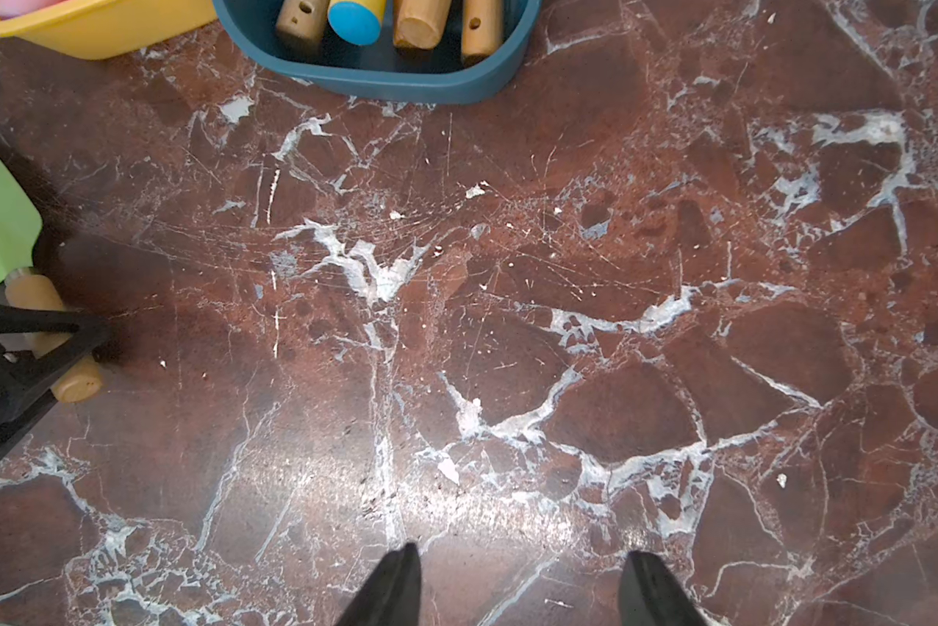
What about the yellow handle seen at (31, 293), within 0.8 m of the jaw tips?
Yes.
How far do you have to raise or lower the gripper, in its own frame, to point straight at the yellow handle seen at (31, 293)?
Down 0.049 m.
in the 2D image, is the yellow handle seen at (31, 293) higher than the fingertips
Yes.
